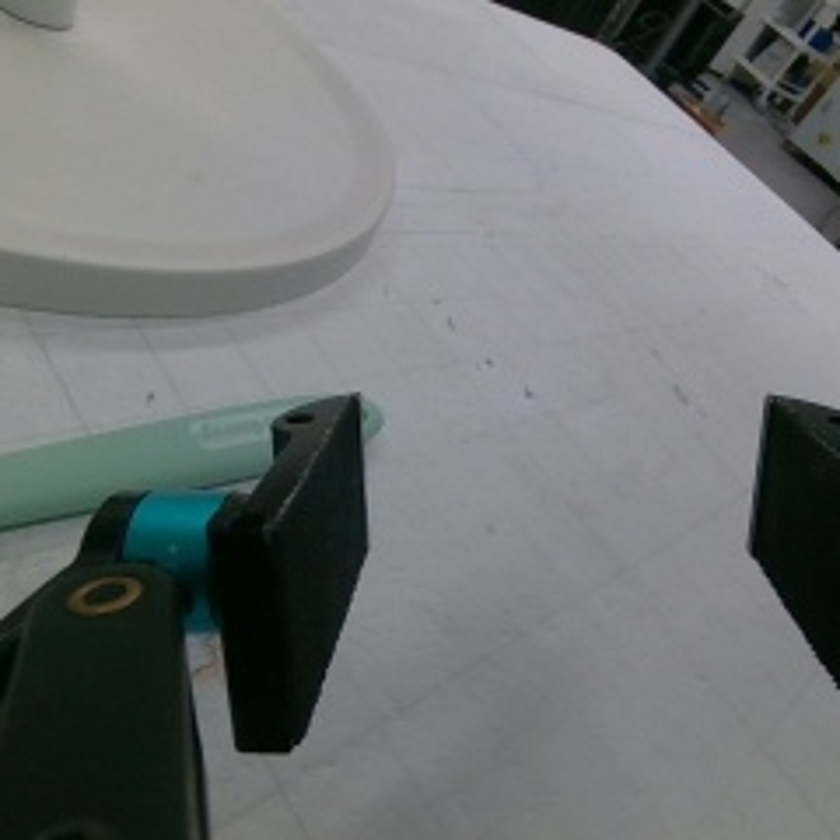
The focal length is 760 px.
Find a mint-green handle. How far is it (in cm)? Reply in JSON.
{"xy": [197, 449], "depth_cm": 13.7}
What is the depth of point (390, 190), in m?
0.23
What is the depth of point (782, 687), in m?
0.19
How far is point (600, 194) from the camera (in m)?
0.37
